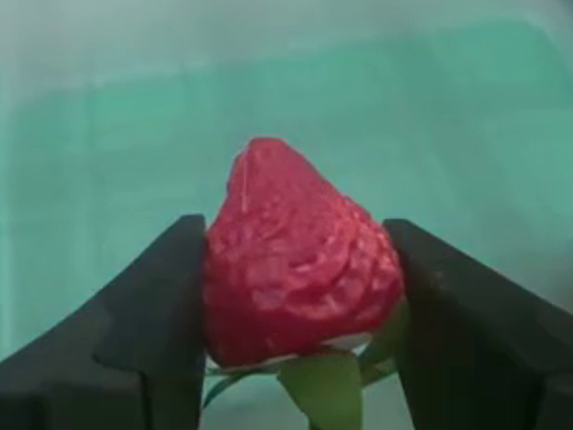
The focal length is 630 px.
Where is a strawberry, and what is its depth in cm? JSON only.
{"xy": [301, 262], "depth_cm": 8.6}
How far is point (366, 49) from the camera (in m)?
0.270
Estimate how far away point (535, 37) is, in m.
0.275
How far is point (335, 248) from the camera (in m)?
0.087
